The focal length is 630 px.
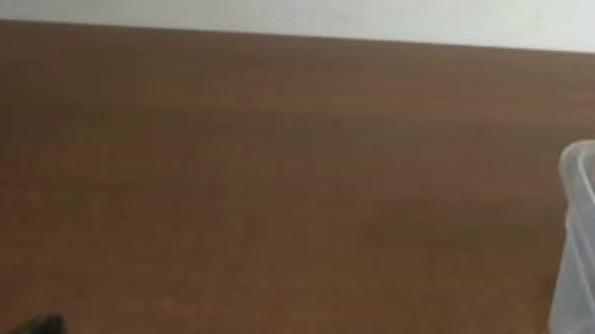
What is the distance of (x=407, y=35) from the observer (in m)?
0.628

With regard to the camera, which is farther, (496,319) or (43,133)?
(43,133)

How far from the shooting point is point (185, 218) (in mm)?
399

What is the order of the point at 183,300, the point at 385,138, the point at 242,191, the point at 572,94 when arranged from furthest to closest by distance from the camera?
the point at 572,94 > the point at 385,138 > the point at 242,191 > the point at 183,300

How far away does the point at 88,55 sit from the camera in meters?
0.602

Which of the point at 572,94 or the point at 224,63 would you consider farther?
the point at 224,63

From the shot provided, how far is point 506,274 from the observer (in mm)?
348

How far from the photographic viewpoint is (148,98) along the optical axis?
53.1 cm

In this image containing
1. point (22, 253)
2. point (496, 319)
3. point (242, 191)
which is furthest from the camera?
point (242, 191)

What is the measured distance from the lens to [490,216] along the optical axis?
1.286ft

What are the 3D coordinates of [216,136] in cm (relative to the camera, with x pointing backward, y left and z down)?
(-47.9, 5.7, -2.3)

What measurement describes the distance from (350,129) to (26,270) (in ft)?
0.773

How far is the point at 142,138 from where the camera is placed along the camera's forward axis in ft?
1.567

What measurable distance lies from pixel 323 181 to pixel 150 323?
148 mm

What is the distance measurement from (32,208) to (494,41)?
1.448ft

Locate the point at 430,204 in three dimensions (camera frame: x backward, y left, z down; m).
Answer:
(-0.404, -0.087, 0.024)

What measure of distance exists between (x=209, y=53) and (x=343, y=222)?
28.0 cm

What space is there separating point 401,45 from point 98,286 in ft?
1.262

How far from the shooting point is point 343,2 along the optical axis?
620mm

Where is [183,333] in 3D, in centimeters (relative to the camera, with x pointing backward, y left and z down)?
(-32.3, 5.3, 8.0)

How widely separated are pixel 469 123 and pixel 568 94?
0.115 meters

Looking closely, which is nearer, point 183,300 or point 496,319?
point 496,319

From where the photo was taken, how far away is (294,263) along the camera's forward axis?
363 millimetres
